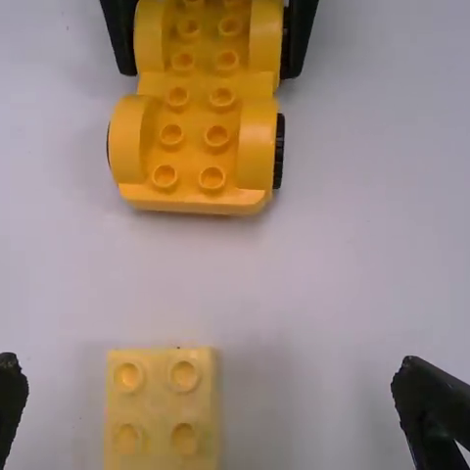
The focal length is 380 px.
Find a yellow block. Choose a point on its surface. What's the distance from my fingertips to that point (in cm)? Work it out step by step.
Where the fingertips would meet: at (208, 377), depth ≈ 9.5 cm
Yellow block: at (162, 426), depth ≈ 10.9 cm
Ahead = object depth - fingertip depth = 10.9 - 9.5 = 1.4 cm
Right of the fingertips ≈ -1.3 cm
Down from the fingertips ≈ 1.9 cm
Distance = sqrt(ahead^2 + right^2 + down^2) = sqrt(1.4^2 + (-1.3)^2 + 1.9^2) = 2.7 cm
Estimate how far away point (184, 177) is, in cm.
13.4
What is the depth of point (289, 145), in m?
0.154
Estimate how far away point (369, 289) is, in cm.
13.3
